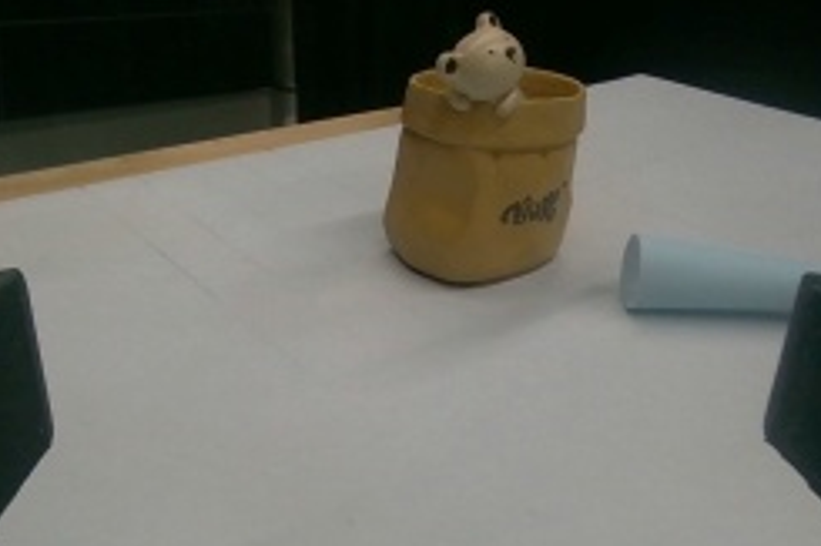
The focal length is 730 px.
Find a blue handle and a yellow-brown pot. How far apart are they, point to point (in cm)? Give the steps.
Blue handle: at (712, 276), depth ≈ 28.6 cm
Yellow-brown pot: at (484, 175), depth ≈ 28.8 cm
Gap in the image plane ≈ 9.8 cm
Depth gap = 28.8 − 28.6 = 0.2 cm
Distance = √(gap in the image plane² + depth gap²) = √(9.8² + 0.2²) = 9.8 cm
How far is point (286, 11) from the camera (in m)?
1.734
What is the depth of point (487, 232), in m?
0.299
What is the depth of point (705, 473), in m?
0.218
